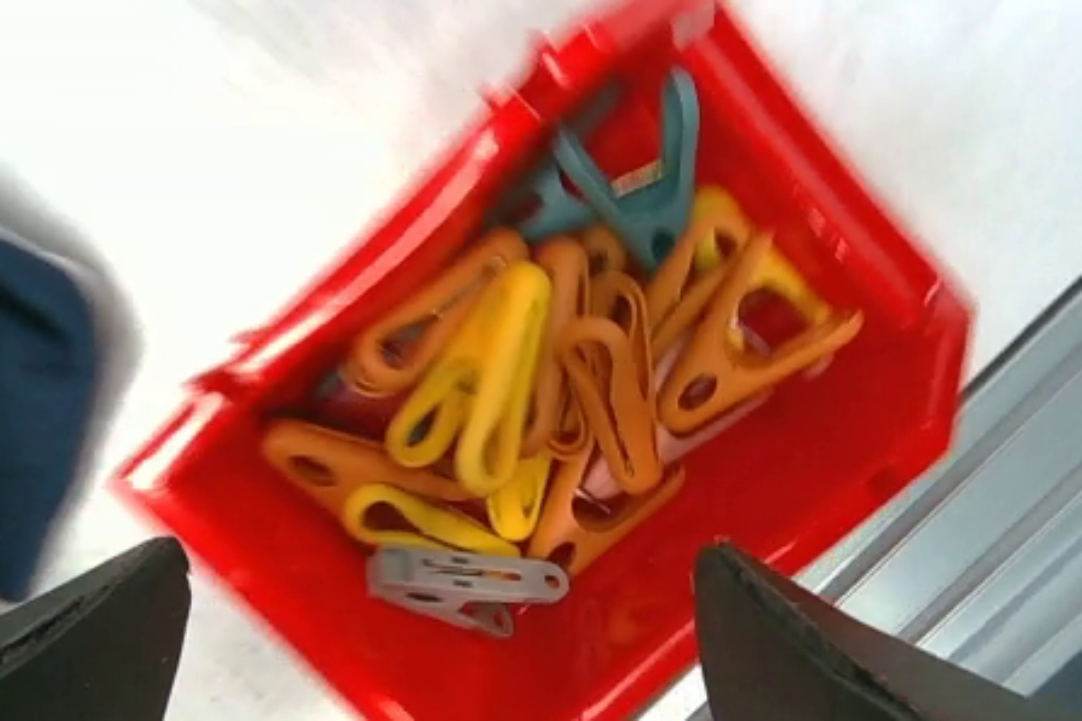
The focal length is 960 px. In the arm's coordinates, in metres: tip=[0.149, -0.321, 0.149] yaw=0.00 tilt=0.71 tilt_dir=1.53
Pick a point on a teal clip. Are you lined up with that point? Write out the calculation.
Teal clip: pixel (652, 216)
Spot straight below the gripper: (450, 452)
Offset right in the picture ~ 0.051 m
Offset up in the picture ~ 0.060 m
Picture right, in the arm's axes = (cos(yaw), sin(yaw)) = (cos(0.00), sin(0.00)) = (1.000, 0.000)
Picture up, in the arm's axes = (-sin(yaw), cos(yaw)) = (0.000, 1.000)
Move = offset right * picture right + offset up * picture up = 0.051 * (1.000, 0.000) + 0.060 * (0.000, 1.000) = (0.051, 0.060) m
Goal = tip + move = (0.149, -0.321) + (0.051, 0.060) = (0.200, -0.261) m
Distance to move = sqrt(0.051**2 + 0.060**2) = 0.079 m
Lined up (within 0.02 m)? 0.079 >= 0.02, so no
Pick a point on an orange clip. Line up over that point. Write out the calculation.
Orange clip: pixel (393, 354)
Spot straight below the gripper: (450, 452)
Offset right in the picture ~ -0.014 m
Offset up in the picture ~ 0.025 m
Picture right, in the arm's axes = (cos(yaw), sin(yaw)) = (cos(0.00), sin(0.00)) = (1.000, 0.000)
Picture up, in the arm's axes = (-sin(yaw), cos(yaw)) = (0.000, 1.000)
Move = offset right * picture right + offset up * picture up = -0.014 * (1.000, 0.000) + 0.025 * (0.000, 1.000) = (-0.014, 0.025) m
Goal = tip + move = (0.149, -0.321) + (-0.014, 0.025) = (0.135, -0.296) m
Distance to move = sqrt((-0.014)**2 + 0.025**2) = 0.029 m
Lined up to begin with (within 0.02 m)? 0.029 >= 0.02, so no
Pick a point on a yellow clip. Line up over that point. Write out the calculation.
Yellow clip: pixel (429, 526)
Spot straight below the gripper: (450, 452)
Offset right in the picture ~ -0.006 m
Offset up in the picture ~ -0.023 m
Picture right, in the arm's axes = (cos(yaw), sin(yaw)) = (cos(0.00), sin(0.00)) = (1.000, 0.000)
Picture up, in the arm's axes = (-sin(yaw), cos(yaw)) = (0.000, 1.000)
Move = offset right * picture right + offset up * picture up = -0.006 * (1.000, 0.000) + (-0.023) * (0.000, 1.000) = (-0.006, -0.023) m
Goal = tip + move = (0.149, -0.321) + (-0.006, -0.023) = (0.143, -0.344) m
Distance to move = sqrt((-0.006)**2 + (-0.023)**2) = 0.024 m
Lined up to begin with (within 0.02 m)? 0.024 >= 0.02, so no
